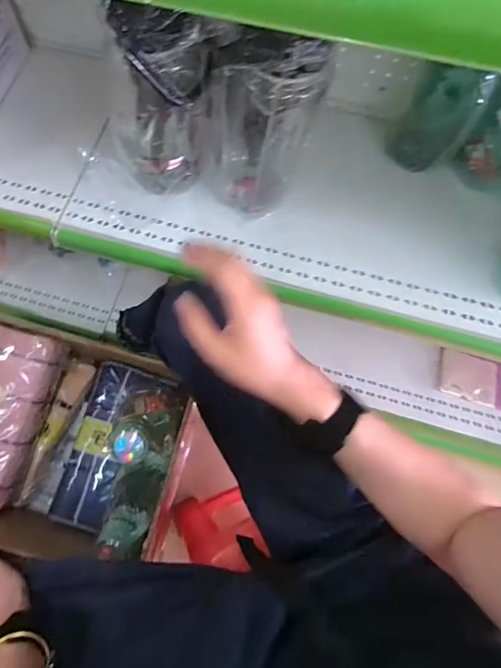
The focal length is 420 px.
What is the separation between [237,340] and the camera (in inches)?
13.56

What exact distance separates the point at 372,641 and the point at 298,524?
112mm

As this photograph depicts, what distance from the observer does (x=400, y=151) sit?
25.66 inches

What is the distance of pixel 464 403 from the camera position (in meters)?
0.994

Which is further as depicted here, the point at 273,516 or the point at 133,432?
the point at 133,432

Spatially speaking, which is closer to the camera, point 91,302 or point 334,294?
point 334,294

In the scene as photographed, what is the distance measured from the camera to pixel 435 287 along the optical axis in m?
0.609

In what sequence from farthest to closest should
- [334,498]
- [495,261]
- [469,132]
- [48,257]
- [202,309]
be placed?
[48,257] → [495,261] → [469,132] → [334,498] → [202,309]

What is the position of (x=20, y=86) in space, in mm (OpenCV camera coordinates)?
(-382, -414, 617)

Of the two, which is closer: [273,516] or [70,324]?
[273,516]

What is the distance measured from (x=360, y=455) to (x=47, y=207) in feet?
1.743

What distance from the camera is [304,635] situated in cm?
45.7

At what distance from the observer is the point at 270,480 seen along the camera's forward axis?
0.504 m

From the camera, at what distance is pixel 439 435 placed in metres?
1.013

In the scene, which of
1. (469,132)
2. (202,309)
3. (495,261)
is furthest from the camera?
(495,261)

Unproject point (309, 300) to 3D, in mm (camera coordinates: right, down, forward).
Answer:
(77, -50, 581)

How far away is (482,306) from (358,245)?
0.597 ft

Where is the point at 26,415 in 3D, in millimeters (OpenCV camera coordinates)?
(-458, 162, 825)

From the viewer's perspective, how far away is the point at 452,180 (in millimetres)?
699

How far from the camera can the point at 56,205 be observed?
58.2 cm

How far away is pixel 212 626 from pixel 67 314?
69.8cm

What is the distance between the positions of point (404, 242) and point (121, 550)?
0.630 metres

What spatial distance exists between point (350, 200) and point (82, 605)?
25.39 inches
